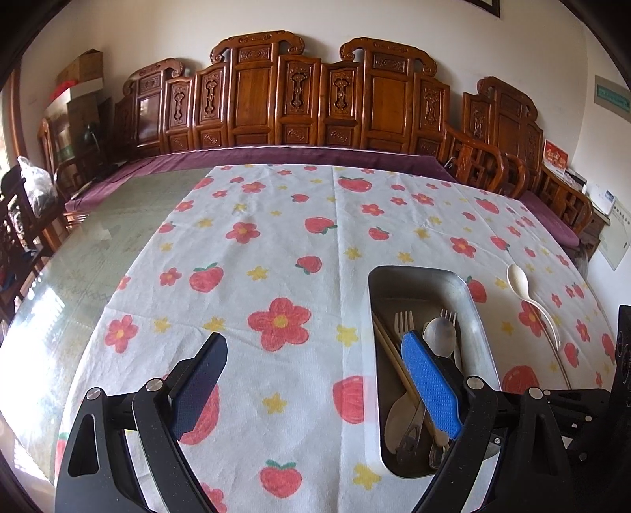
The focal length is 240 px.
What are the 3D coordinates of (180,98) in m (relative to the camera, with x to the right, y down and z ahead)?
(-0.784, -0.990, 0.983)

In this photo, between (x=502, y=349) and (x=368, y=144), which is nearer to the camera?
(x=502, y=349)

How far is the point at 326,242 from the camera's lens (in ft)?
1.206

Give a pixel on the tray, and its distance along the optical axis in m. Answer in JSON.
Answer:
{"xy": [410, 272], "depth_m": 0.259}

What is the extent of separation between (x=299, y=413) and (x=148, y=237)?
15.45 inches

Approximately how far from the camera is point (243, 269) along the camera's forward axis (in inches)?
12.55

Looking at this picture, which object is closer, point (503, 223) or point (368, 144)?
point (503, 223)

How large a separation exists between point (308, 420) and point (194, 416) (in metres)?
0.147

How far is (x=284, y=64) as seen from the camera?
0.904 m

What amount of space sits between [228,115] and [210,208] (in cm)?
97.0

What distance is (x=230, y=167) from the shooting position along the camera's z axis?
599mm

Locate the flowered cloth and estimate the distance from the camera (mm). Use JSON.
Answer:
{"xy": [276, 245], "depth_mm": 358}

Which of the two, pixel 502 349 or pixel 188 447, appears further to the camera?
pixel 502 349

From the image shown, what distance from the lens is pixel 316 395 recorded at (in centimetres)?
20.5

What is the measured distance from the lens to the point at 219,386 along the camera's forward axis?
0.668 feet

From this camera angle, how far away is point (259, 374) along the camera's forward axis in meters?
0.217

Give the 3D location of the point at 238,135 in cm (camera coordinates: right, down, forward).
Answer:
(-41.2, -71.4, 111.6)

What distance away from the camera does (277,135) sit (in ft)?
3.644

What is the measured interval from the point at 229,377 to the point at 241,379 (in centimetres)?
1.3
